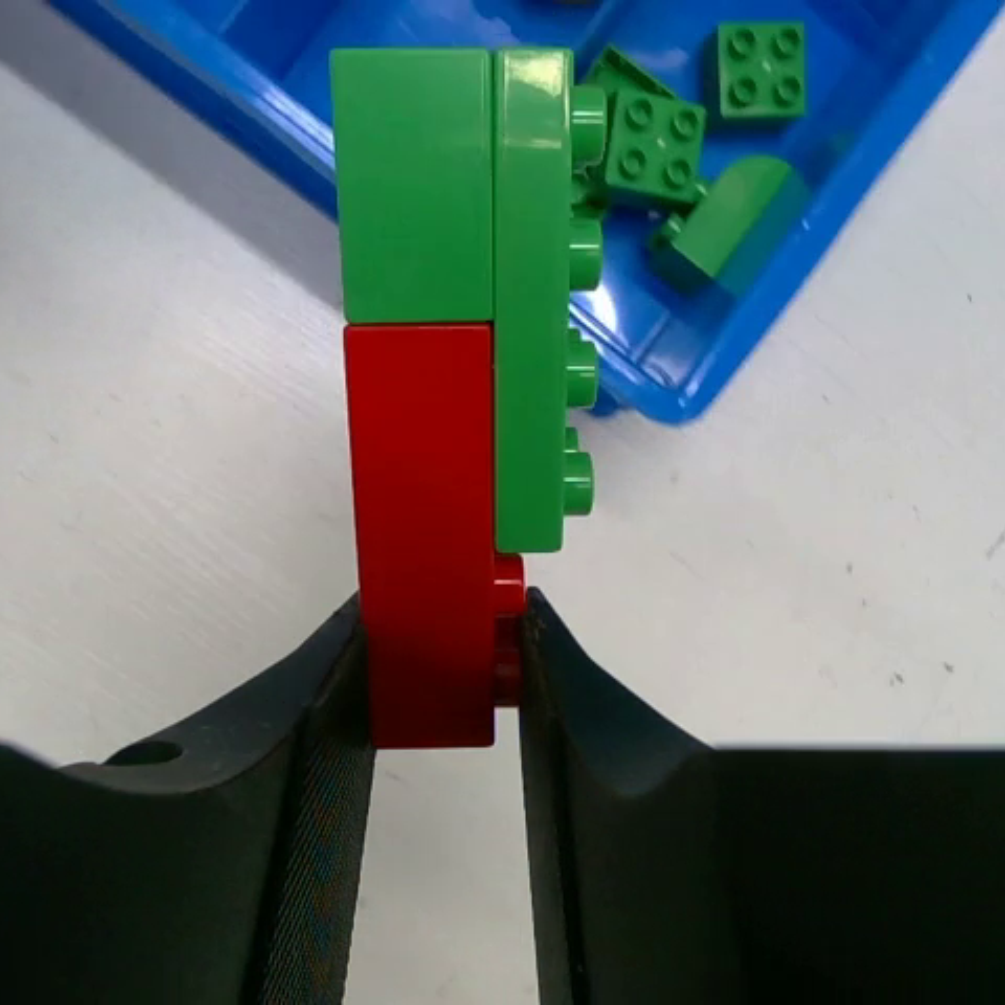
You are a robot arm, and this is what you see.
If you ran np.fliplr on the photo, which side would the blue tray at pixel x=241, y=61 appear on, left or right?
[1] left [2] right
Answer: [2]
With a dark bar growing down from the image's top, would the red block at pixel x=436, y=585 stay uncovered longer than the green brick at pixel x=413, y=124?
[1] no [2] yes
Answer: [2]
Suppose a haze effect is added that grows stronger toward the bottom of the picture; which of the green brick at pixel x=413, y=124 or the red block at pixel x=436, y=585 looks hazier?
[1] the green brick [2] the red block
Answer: [2]
